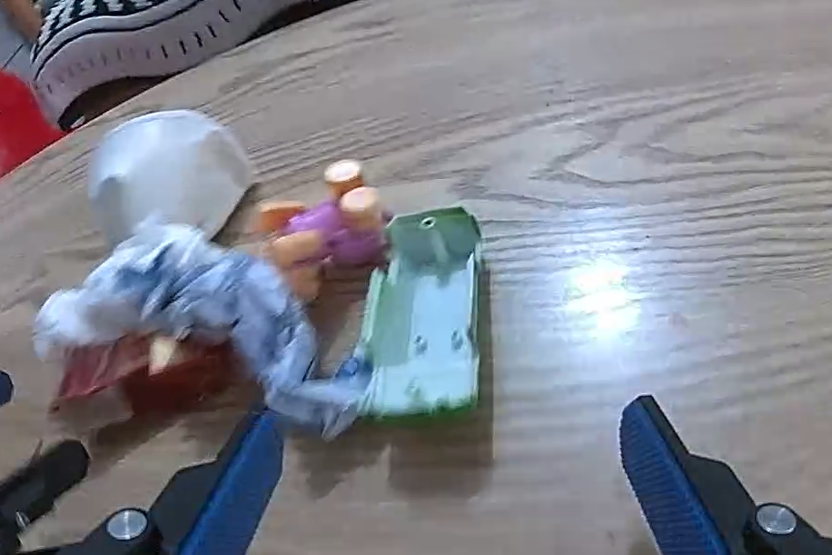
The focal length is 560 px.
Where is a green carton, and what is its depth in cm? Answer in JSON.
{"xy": [429, 311], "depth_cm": 18.5}
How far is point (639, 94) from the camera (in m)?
0.228
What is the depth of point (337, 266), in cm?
22.3
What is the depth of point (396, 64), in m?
0.297
